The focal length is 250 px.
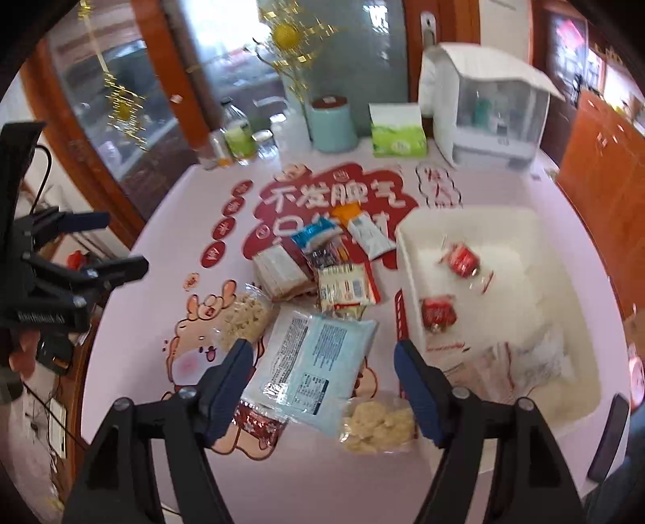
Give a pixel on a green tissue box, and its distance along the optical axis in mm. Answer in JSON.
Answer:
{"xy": [397, 131], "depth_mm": 464}

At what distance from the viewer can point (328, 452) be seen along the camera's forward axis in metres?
0.230

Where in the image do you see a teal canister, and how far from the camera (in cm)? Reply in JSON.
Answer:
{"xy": [333, 125], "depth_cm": 48.2}

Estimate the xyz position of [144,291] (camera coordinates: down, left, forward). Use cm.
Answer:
(3.0, 36.8, 41.0)

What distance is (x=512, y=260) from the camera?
12.35 inches

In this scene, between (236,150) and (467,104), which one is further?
(236,150)

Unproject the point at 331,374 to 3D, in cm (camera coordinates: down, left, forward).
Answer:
(10.7, -0.9, 25.8)

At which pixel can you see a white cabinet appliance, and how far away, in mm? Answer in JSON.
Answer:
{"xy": [484, 109], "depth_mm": 324}

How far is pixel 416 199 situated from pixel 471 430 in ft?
1.420

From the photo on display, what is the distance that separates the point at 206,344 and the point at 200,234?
0.250 meters

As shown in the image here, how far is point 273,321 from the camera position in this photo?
1.044ft

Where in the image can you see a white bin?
(407, 250)

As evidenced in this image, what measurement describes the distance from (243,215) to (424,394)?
18.56 inches

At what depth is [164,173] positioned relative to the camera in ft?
4.291

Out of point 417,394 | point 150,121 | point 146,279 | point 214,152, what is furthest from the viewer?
point 150,121

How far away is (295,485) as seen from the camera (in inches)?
8.26

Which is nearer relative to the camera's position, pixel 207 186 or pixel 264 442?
pixel 264 442

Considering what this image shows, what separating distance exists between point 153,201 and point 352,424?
158.2 cm

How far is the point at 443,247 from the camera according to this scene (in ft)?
1.111

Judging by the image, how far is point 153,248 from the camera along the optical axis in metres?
0.477

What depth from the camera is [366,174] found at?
48.1cm

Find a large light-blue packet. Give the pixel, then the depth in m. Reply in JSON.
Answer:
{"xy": [319, 363], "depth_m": 0.265}
